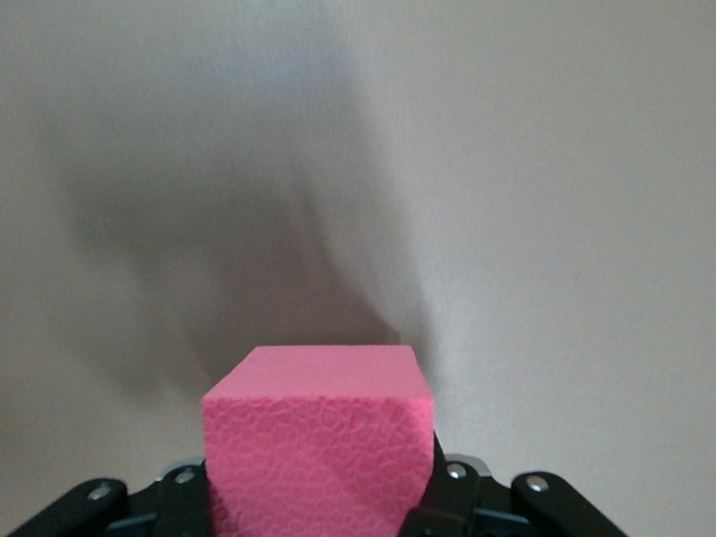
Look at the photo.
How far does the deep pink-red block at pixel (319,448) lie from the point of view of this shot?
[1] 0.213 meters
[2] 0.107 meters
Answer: [2]
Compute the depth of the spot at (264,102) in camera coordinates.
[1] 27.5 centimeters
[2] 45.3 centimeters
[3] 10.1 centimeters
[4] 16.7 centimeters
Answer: [4]
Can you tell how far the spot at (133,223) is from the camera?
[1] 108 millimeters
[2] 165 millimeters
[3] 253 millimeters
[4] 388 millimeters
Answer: [2]
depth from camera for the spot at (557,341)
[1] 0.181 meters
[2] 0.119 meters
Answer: [1]
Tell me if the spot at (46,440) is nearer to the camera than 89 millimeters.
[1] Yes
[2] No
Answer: [2]
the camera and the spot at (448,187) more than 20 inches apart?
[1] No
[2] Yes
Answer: [1]
